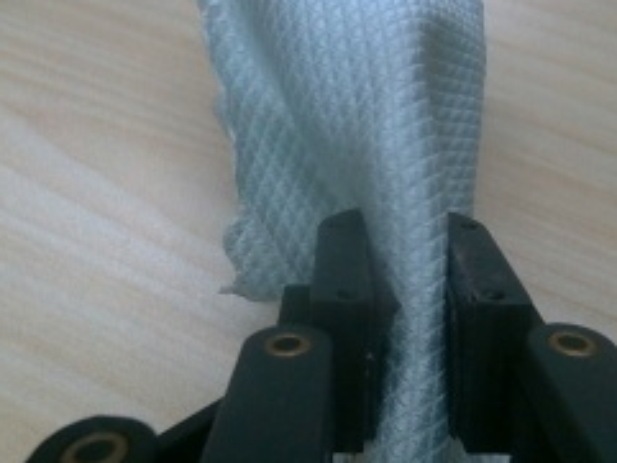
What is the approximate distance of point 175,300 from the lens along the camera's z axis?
0.129m

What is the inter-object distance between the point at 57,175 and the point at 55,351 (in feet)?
0.145

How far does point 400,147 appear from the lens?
3.35 inches

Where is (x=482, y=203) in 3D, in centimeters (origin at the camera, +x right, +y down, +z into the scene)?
(4.5, -0.7, 14.0)

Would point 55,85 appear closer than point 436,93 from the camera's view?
No

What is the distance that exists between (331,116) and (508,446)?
56mm

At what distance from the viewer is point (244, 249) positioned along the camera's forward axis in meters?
0.111

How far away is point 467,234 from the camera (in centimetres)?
8.8

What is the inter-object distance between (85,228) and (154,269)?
0.020 metres

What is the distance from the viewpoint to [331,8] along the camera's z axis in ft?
0.291

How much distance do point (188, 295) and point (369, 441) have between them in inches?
2.45

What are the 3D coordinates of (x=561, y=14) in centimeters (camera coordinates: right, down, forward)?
(7.9, -6.8, 16.5)

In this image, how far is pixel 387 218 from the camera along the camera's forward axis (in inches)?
3.38

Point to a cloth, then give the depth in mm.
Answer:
[341, 103], 90 mm

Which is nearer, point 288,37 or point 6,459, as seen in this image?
point 288,37

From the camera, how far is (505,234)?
13.7 cm

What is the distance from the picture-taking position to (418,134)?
85 millimetres
